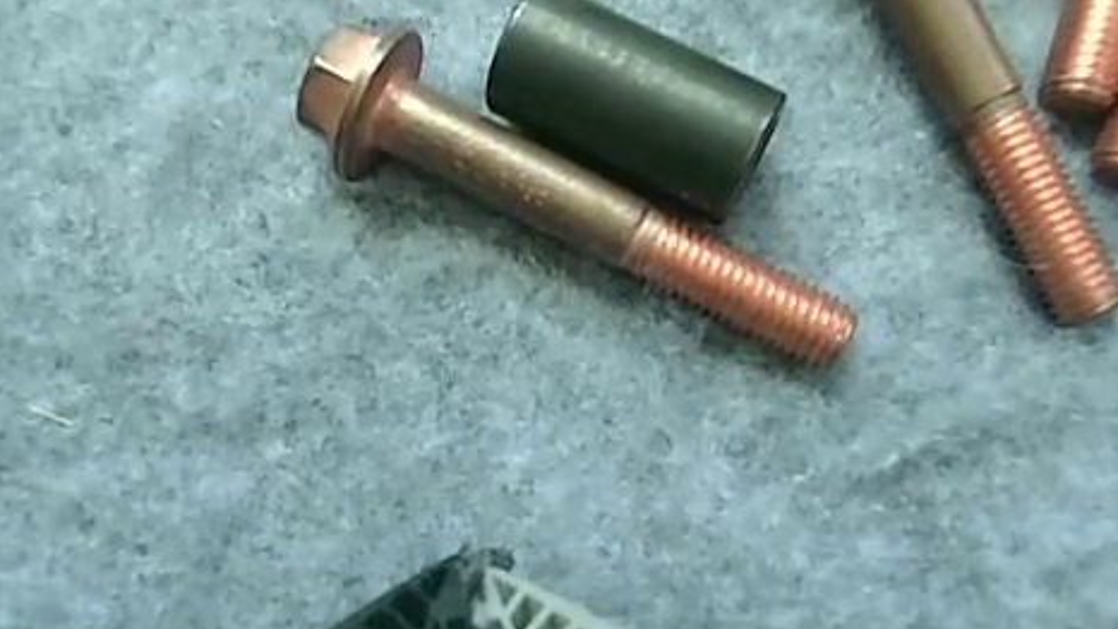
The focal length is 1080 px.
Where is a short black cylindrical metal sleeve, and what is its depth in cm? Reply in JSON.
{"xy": [632, 66], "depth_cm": 13.2}
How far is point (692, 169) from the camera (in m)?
0.13
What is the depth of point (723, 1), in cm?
14.6
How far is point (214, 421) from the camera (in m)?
0.14
